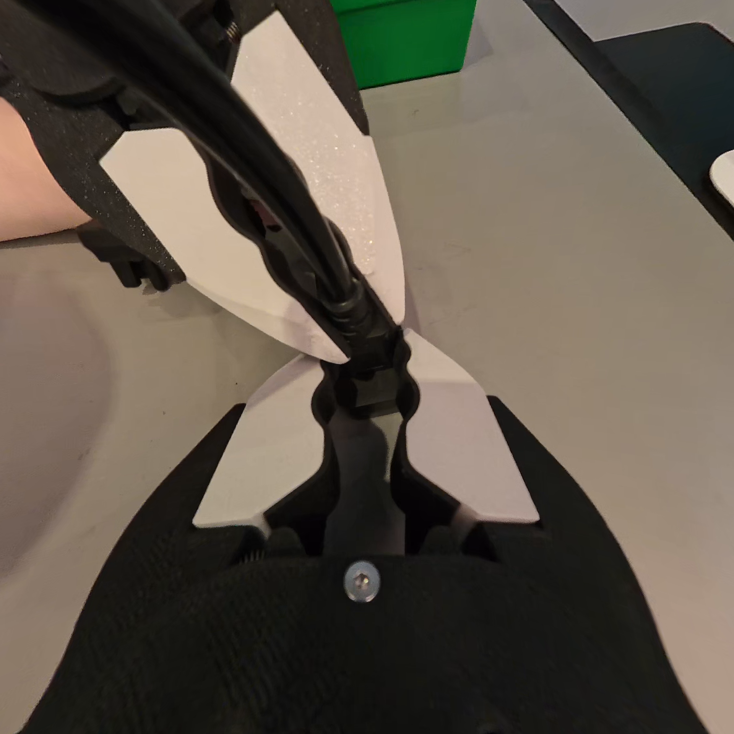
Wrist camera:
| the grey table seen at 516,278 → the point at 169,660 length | 20.3 cm |
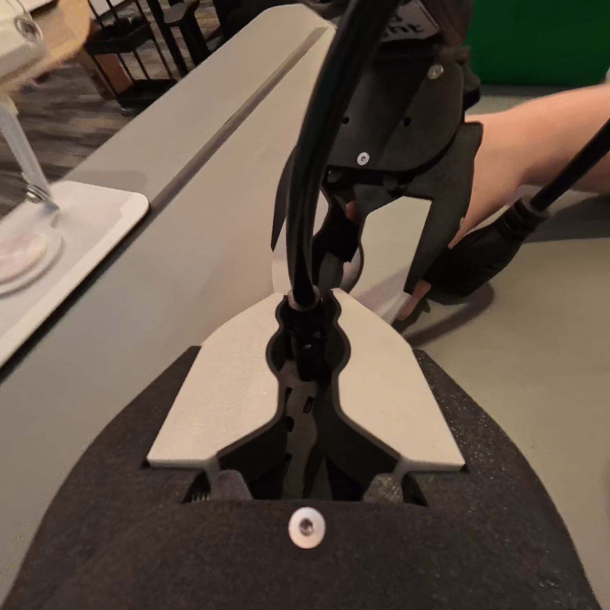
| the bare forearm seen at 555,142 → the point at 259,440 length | 22.8 cm |
